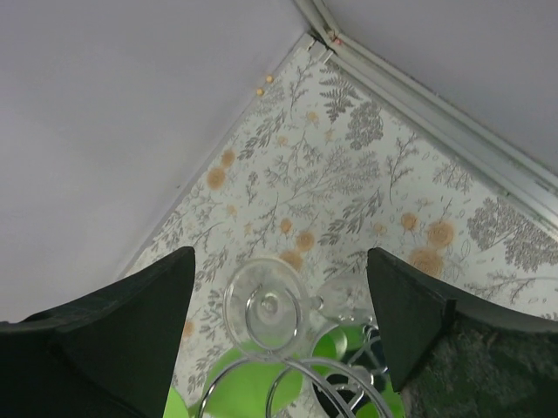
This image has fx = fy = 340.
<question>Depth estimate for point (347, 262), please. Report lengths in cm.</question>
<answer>45.2 centimetres.</answer>
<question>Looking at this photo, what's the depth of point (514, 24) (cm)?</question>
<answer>22.9 centimetres.</answer>
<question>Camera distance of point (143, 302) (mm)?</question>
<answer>95 millimetres.</answer>
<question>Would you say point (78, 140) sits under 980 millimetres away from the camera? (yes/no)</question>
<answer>Yes.</answer>
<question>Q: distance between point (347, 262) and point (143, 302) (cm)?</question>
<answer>38.0 centimetres.</answer>
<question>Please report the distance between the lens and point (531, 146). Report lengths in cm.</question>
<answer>36.2 centimetres.</answer>
